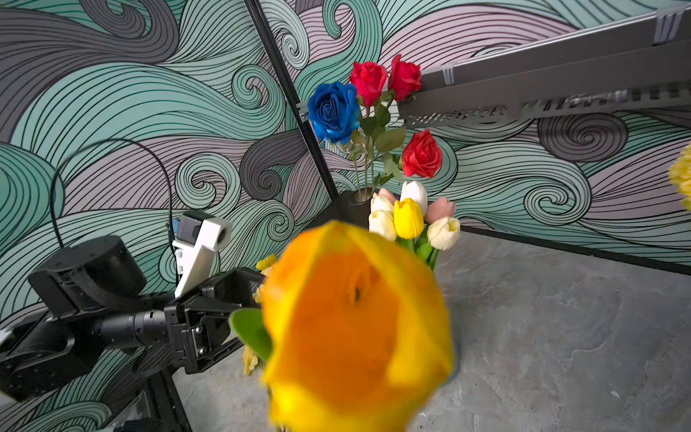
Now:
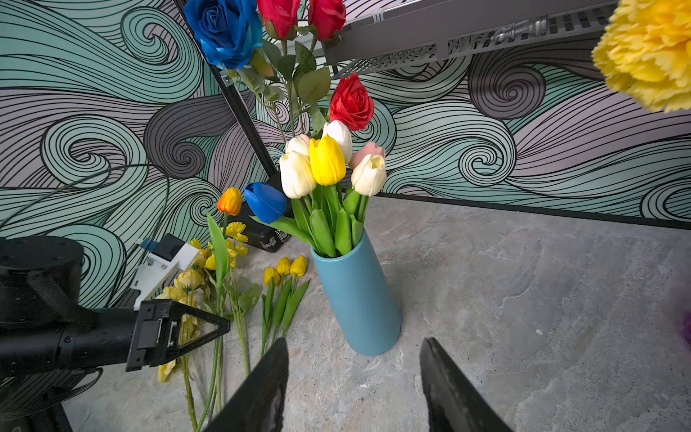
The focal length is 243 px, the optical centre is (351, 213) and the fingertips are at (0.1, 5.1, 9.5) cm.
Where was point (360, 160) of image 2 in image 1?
[435, 216]
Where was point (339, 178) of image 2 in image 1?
[418, 234]
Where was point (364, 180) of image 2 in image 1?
[440, 238]
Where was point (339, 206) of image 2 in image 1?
[414, 254]
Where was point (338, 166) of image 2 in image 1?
[419, 225]
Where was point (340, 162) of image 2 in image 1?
[420, 222]
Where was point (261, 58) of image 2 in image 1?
[358, 133]
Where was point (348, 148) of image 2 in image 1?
[424, 204]
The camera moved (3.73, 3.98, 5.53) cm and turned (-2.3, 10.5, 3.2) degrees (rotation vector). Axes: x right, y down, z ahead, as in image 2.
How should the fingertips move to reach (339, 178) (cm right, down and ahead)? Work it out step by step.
Same point in image 1: (418, 234)
Lens distortion: small, but non-square pixels can throw off triangulation
Estimated depth ≈ 23.7 cm
Right of the camera ≈ -1.2 cm
Down from the camera ≈ -3.2 cm
From the fingertips = (right, down, depth) - fingertips = (-1.2, -3.2, 23.7) - (0.1, 5.1, 9.5) = (-1.3, -8.3, 14.2) cm
If I closed now, would that point be between the fingertips? no
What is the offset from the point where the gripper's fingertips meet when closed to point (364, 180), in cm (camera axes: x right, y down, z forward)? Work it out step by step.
Same point in image 1: (440, 238)
Lens distortion: small, but non-square pixels can throw off triangulation
Estimated depth ≈ 23.0 cm
Right of the camera = (x - centre x) * depth / focal length = (364 - 351) * 23.0 / 243 = 1.2 cm
Down from the camera = (y - centre y) * depth / focal length = (180 - 213) * 23.0 / 243 = -3.1 cm
From the fingertips = (right, down, depth) - fingertips = (1.2, -3.1, 23.0) - (0.1, 5.1, 9.5) = (1.1, -8.2, 13.5) cm
If I closed now, would that point be between the fingertips? no
